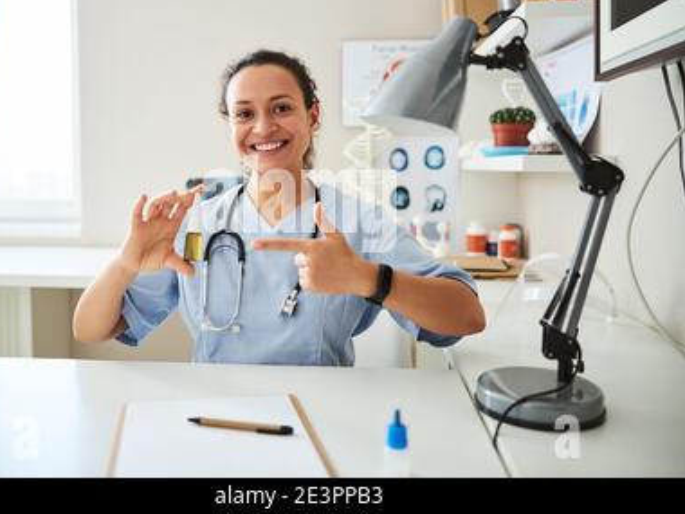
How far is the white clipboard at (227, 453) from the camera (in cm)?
78.7
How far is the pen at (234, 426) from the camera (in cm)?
82.8
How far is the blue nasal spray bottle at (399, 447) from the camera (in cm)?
75.6
